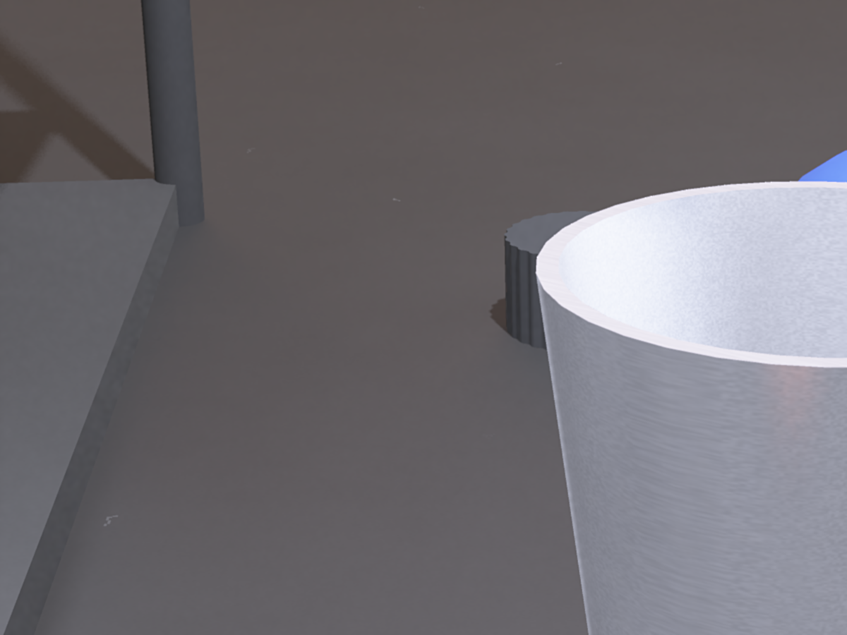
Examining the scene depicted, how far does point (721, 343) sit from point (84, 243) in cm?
28.2

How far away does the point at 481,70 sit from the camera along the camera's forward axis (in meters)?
0.80

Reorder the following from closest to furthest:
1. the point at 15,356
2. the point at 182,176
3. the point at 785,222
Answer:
the point at 785,222
the point at 15,356
the point at 182,176

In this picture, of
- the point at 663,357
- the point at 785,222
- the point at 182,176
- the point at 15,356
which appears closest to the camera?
the point at 663,357

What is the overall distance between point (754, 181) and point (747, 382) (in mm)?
402

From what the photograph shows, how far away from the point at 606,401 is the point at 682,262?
0.05 metres

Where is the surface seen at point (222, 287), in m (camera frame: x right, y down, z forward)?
(-0.054, -0.008, 0.571)

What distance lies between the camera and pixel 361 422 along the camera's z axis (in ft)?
1.58

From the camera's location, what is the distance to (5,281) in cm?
54.2

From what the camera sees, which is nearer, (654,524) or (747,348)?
(654,524)

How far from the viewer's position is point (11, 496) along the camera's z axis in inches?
16.46

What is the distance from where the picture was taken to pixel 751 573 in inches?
10.48

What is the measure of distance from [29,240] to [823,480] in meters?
0.35

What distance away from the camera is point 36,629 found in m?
0.39

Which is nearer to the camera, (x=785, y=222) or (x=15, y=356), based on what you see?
(x=785, y=222)

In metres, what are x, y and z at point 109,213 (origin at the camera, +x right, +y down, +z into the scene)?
(-0.087, -0.029, 0.595)

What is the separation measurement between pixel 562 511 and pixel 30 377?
127mm

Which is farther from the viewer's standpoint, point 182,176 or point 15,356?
point 182,176

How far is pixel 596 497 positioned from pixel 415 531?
0.489 feet

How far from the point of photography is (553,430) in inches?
18.63

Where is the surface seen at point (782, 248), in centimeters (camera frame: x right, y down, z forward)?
(5.4, -1.0, 32.1)

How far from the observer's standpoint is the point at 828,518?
0.26 meters

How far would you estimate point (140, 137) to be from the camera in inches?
28.34
